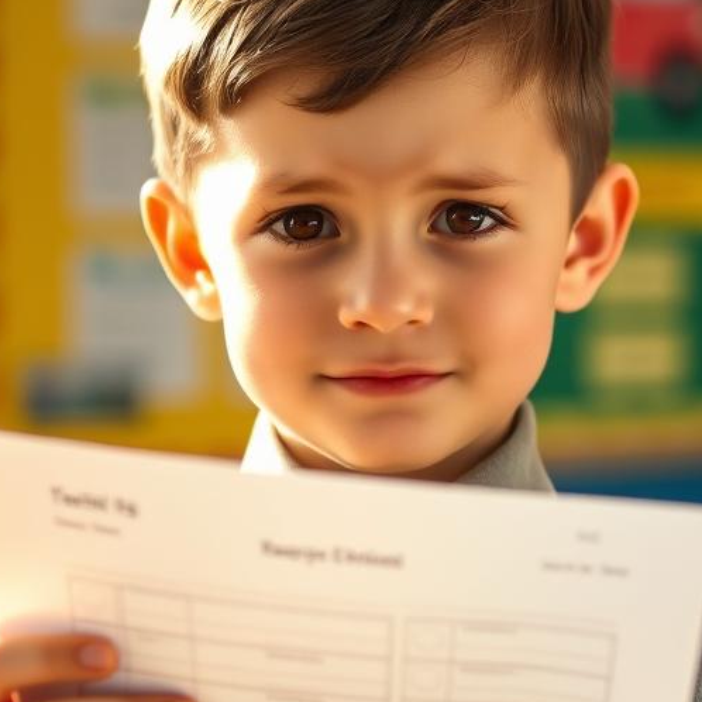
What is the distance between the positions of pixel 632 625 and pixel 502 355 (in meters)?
0.18

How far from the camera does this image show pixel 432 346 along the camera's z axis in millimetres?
886

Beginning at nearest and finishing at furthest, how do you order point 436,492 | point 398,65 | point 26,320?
point 436,492
point 398,65
point 26,320

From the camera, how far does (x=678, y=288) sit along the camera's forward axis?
3884 millimetres

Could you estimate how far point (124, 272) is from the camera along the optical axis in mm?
3201

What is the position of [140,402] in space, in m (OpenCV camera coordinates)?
(-0.30, 0.07, 3.23)

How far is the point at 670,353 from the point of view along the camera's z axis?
3864 millimetres

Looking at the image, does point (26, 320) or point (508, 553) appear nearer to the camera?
point (508, 553)

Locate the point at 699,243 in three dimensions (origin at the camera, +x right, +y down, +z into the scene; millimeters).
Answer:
(608, -188, 3908)

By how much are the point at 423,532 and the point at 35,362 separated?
242cm

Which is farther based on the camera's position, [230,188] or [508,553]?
[230,188]

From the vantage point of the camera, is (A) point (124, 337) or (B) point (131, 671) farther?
(A) point (124, 337)

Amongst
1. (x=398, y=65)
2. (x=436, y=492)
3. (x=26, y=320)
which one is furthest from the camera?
(x=26, y=320)

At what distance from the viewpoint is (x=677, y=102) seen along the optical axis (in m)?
3.86

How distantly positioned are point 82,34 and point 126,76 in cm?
8

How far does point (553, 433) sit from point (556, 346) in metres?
0.15

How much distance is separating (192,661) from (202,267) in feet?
0.93

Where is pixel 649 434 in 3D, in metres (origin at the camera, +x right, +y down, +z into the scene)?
(0.51, 0.14, 3.82)

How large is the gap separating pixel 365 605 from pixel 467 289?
18 cm

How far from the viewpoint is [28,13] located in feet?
10.2

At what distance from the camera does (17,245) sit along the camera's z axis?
10.2ft

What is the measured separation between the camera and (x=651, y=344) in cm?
384

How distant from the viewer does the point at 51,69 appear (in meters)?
3.13
